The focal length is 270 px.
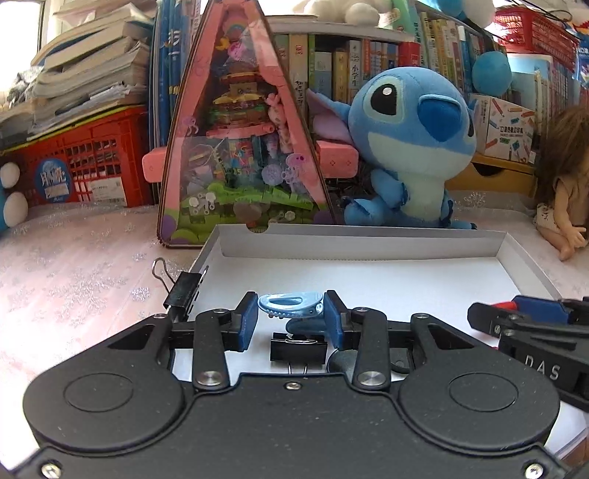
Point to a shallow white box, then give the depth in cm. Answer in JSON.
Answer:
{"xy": [368, 245], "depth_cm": 23.8}

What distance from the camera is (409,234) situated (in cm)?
23.7

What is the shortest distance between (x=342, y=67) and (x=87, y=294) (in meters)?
0.399

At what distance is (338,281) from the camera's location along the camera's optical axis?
0.728 feet

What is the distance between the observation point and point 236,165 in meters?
0.248

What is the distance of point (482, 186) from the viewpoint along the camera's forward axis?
34.5 centimetres

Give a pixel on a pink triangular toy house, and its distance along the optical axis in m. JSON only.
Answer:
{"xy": [239, 139], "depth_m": 0.239}

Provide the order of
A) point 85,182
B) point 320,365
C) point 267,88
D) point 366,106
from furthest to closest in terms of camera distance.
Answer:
point 85,182
point 366,106
point 267,88
point 320,365

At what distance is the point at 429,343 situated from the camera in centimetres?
7.3

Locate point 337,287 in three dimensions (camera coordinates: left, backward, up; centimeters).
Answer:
(-3.5, -21.5, -4.4)

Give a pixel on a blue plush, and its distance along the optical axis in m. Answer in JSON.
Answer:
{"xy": [408, 147], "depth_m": 0.229}

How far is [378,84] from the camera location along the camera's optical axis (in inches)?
9.02

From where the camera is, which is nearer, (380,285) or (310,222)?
(380,285)

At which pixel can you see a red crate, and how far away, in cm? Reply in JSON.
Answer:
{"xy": [85, 161], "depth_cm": 30.6}

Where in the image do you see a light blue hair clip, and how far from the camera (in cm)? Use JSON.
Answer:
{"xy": [288, 303], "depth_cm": 15.3}

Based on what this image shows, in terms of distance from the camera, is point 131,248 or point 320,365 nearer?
point 320,365

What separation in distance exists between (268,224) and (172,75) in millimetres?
229

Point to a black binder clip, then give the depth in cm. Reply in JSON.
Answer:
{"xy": [297, 350], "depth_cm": 14.8}

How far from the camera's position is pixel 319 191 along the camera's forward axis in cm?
25.0

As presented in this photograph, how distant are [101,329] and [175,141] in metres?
0.169

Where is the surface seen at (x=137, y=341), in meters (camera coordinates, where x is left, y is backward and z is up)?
(0.054, -0.079, -0.038)

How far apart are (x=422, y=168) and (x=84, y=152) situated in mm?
428

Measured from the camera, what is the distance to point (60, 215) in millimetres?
289
